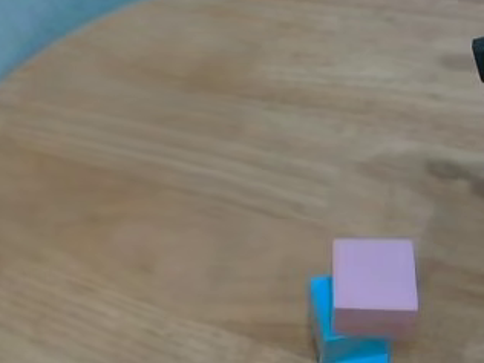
Prompt: Not the length, the width: how wide is the pink block @ (376, 297), in m? No need to be exact.
Response: 0.03 metres.

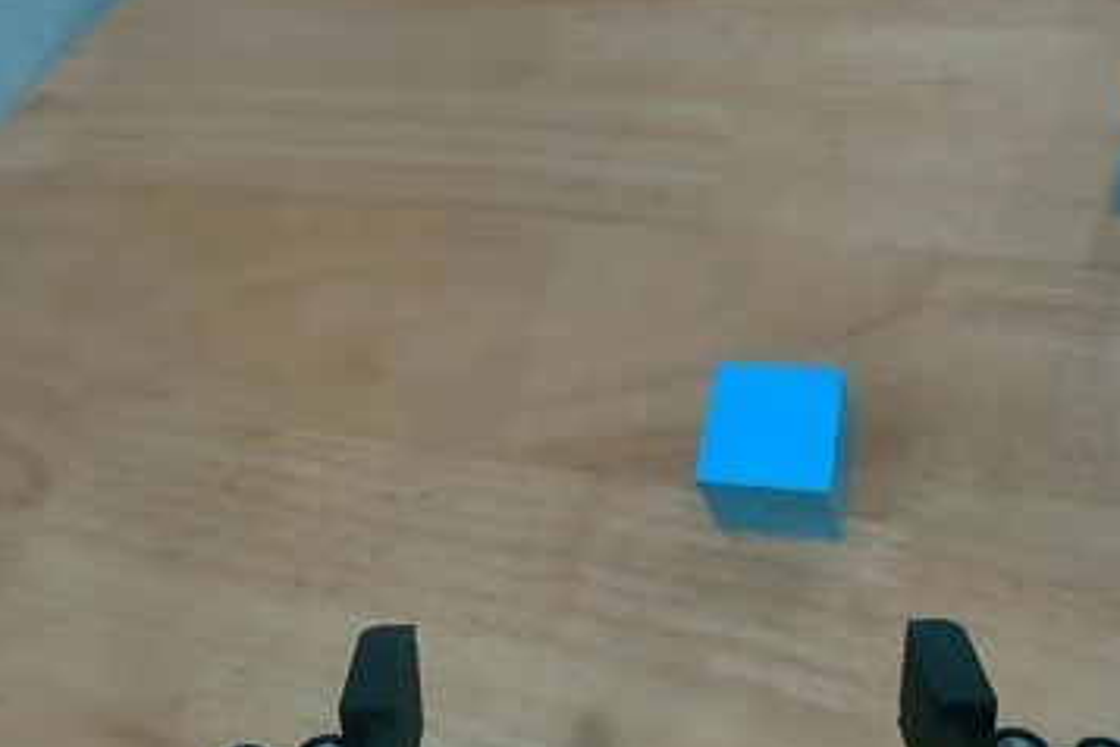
Prompt: Not the length, the width: how wide is the blue block @ (773, 434), in m? No need to be exact.
Response: 0.03 metres.

